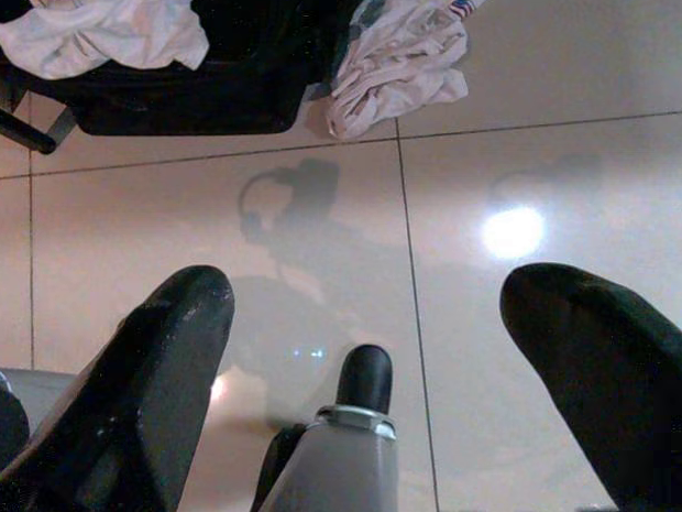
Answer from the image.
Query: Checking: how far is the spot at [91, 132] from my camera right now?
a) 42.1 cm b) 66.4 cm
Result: b
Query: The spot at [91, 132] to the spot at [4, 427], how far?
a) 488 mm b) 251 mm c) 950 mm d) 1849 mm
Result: a
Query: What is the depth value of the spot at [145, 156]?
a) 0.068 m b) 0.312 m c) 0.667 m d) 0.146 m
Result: c
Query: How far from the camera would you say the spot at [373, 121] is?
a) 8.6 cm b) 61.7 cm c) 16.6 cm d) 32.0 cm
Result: b
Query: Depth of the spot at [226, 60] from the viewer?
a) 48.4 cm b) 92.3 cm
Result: a
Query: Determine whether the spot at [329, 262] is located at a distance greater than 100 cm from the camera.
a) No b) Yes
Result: a
